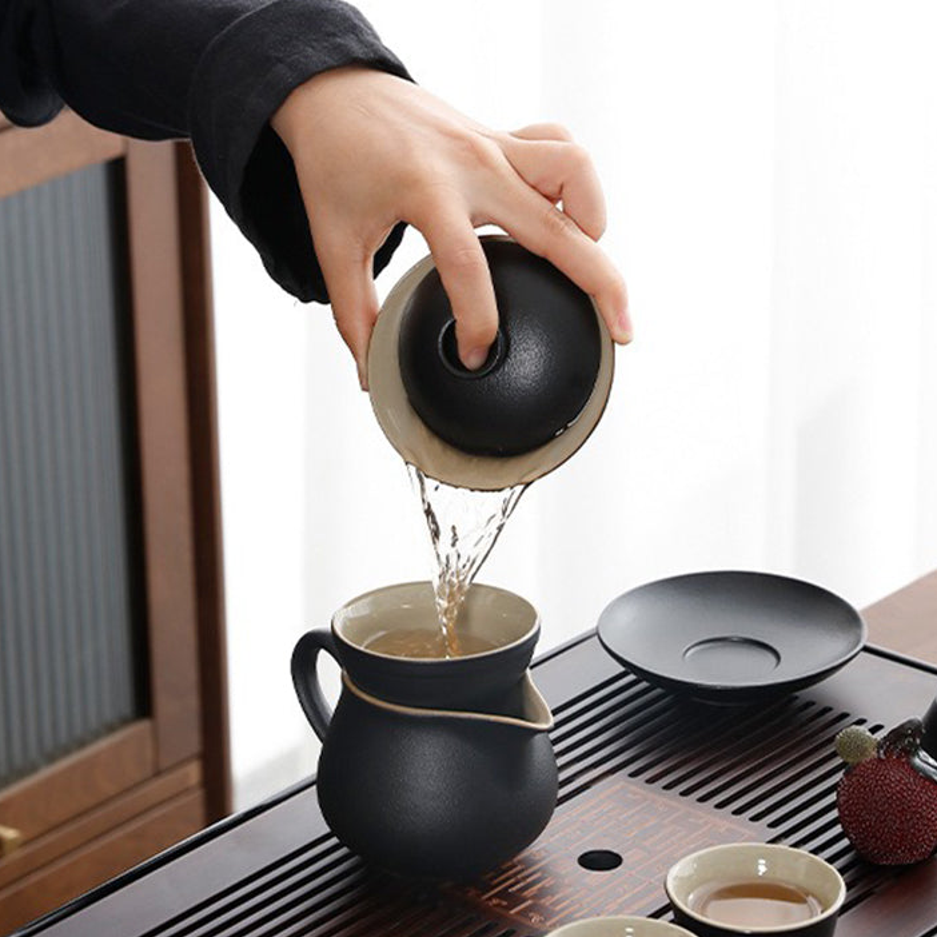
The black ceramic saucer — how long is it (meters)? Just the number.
0.11
